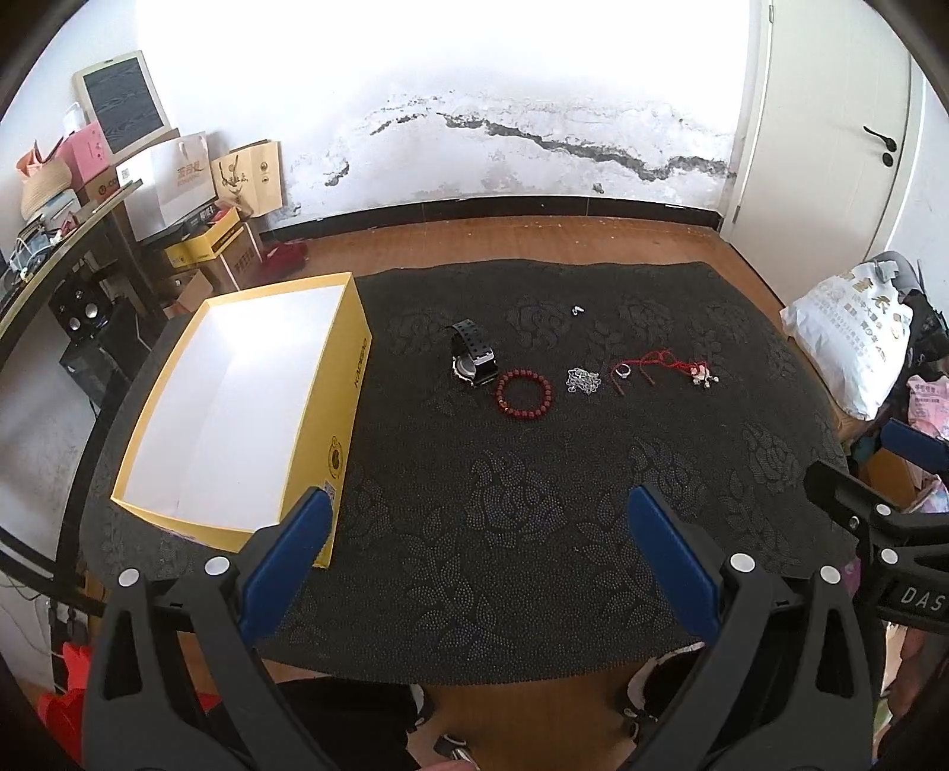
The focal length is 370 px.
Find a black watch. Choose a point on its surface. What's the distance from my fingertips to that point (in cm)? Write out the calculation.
Where the fingertips would meet: at (474, 479), depth ≈ 13.1 cm
Black watch: at (472, 360), depth ≈ 37.9 cm
Forward = object depth − fingertip depth = 37.9 − 13.1 = 24.8 cm
Right of the fingertips ≈ -0.2 cm
Down from the fingertips ≈ -6.0 cm
Distance = √(forward² + right² + down²) = √(24.8² + (-0.2)² + (-6.0)²) = 25.5 cm
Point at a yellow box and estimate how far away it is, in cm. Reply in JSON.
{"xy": [350, 379], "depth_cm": 38.1}
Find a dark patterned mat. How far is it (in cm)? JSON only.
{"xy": [486, 534], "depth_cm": 31.1}
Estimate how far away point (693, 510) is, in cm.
30.5
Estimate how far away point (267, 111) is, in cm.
105.6
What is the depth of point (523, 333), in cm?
46.9
